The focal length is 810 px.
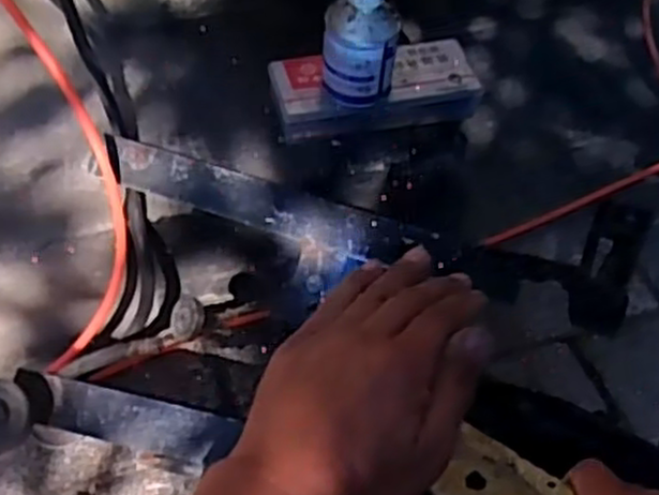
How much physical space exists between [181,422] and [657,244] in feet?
1.97

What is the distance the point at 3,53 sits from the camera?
781 mm

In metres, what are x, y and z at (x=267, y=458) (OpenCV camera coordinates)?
(-0.030, 0.100, 0.384)

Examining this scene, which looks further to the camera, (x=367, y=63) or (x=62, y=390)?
(x=367, y=63)

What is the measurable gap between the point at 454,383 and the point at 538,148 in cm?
66.8

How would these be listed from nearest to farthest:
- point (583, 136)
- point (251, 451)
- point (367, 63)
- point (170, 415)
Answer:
point (251, 451)
point (170, 415)
point (367, 63)
point (583, 136)

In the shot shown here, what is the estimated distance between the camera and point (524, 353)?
0.84m

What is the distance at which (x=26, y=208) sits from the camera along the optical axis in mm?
677

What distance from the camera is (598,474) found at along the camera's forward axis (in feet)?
1.64

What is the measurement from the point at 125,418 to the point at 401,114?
367mm

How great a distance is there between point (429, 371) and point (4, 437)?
1.121ft

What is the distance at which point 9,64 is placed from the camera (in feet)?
2.54

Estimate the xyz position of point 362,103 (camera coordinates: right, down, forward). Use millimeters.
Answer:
(30, -130, 731)

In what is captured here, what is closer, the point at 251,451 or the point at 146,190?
the point at 251,451

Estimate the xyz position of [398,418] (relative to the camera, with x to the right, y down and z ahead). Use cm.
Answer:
(3.3, 8.1, 38.3)

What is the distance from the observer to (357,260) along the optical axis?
0.66 metres

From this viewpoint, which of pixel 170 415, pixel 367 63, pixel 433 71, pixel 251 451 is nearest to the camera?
pixel 251 451

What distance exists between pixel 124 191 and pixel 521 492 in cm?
39.1

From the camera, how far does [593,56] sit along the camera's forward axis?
3.699ft

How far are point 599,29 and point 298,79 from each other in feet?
2.02

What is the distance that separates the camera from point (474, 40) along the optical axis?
113.5 cm

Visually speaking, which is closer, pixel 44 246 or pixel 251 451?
pixel 251 451

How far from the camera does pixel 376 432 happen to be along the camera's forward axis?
0.38 m
